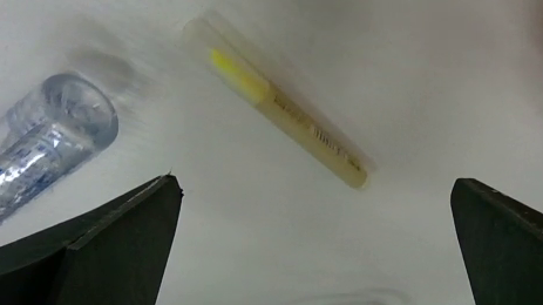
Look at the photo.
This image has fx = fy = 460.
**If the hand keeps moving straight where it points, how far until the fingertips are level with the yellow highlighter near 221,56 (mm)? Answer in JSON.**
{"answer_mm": 47}

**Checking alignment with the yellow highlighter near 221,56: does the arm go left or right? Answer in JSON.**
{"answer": "left"}

